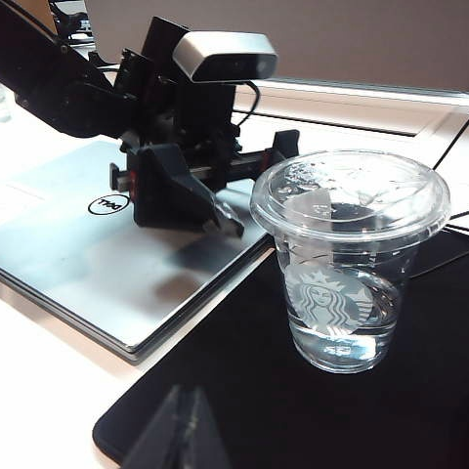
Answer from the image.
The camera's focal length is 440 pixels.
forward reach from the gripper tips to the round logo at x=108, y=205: 31.5 cm
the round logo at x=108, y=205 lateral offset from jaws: 11.5 cm left
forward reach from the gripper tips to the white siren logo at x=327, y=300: 11.1 cm
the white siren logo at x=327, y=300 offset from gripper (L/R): 5.5 cm right
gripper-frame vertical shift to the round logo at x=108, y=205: 12.0 cm down
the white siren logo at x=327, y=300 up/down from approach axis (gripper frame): 6.4 cm down
